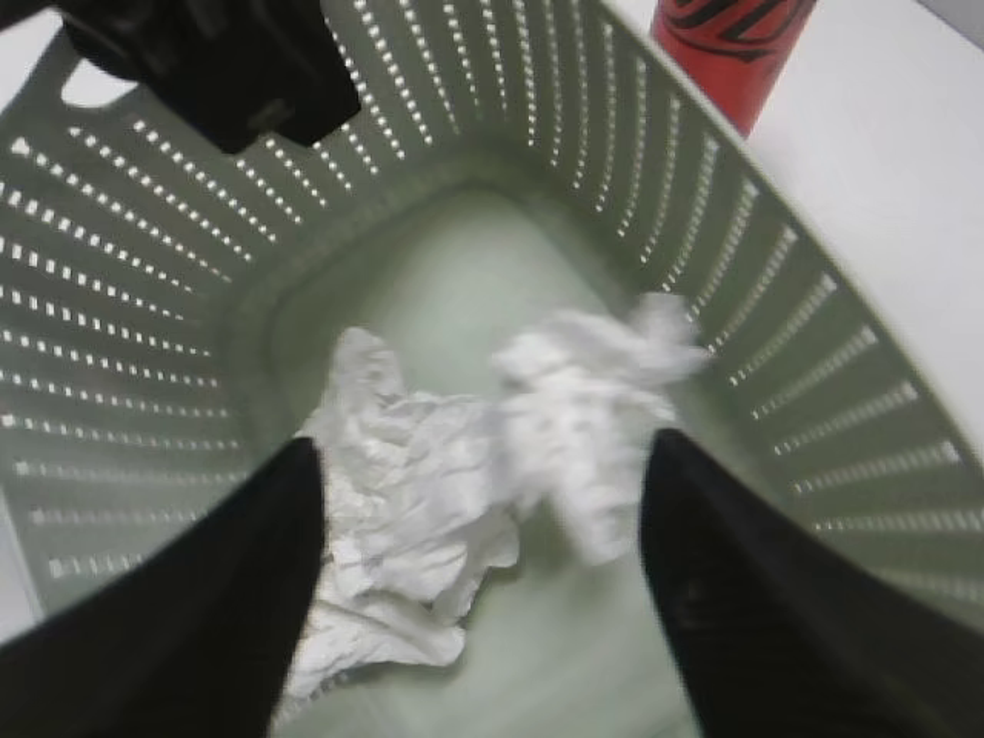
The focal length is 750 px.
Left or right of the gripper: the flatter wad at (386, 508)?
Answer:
Left, judging by the image.
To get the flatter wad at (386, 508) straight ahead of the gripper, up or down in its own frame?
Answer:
Move the gripper down.
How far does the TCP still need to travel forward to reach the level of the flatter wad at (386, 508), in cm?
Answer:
About 12.7 cm along the axis.
